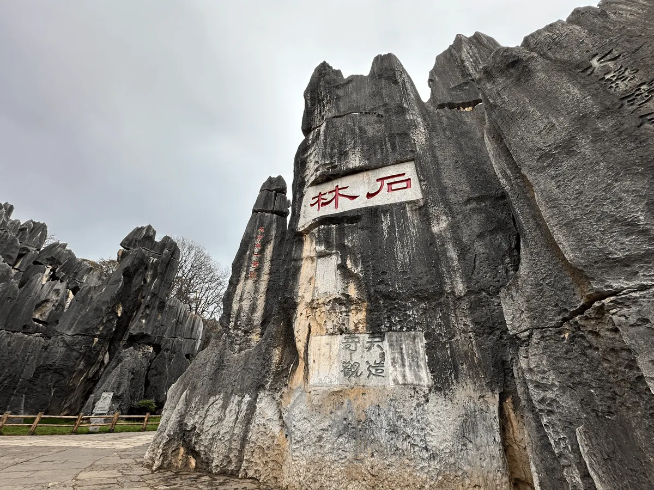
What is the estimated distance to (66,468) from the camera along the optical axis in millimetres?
4449

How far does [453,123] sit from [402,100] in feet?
3.64

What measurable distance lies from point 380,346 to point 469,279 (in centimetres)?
131

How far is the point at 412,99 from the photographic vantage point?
546 cm

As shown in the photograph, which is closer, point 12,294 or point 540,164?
point 540,164

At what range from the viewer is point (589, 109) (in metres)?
2.47

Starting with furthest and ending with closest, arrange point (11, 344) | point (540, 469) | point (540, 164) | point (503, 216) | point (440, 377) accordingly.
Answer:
point (11, 344), point (503, 216), point (440, 377), point (540, 164), point (540, 469)

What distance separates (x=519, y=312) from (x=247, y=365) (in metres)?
3.65

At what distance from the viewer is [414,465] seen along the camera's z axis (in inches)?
110

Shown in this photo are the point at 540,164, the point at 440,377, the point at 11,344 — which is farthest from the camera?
the point at 11,344

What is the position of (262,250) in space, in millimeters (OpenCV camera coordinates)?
(-1284, 115, 5902)

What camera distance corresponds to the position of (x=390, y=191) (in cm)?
445

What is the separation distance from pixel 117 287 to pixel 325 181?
13.4m

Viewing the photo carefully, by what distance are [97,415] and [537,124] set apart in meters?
14.9

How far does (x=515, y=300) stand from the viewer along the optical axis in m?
2.68

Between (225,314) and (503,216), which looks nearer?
(503,216)

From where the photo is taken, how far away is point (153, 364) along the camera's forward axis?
611 inches

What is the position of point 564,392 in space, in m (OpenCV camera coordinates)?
(1.72, 1.07, 2.13)

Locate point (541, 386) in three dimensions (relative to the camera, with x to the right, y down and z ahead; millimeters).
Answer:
(1647, 1090, 2260)

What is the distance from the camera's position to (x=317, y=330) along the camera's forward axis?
3891 millimetres

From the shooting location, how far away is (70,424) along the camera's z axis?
942cm

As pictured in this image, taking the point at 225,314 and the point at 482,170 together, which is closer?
the point at 482,170

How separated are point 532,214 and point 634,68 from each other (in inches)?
52.4
